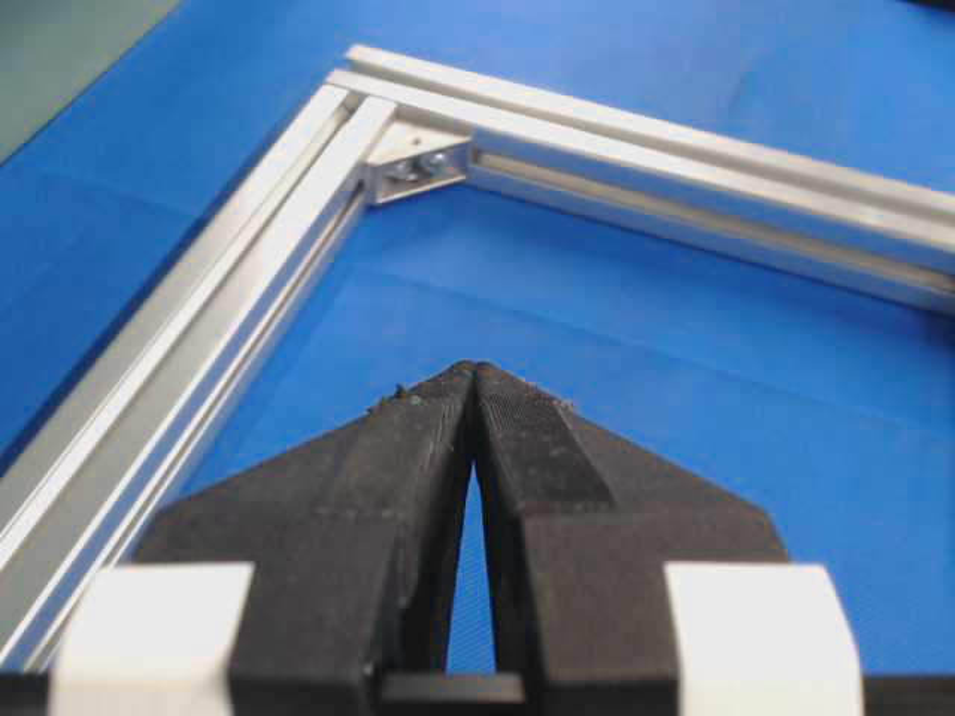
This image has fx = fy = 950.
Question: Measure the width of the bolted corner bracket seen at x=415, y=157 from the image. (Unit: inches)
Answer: 1.0 inches

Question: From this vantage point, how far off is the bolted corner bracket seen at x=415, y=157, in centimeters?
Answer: 33.4 centimeters

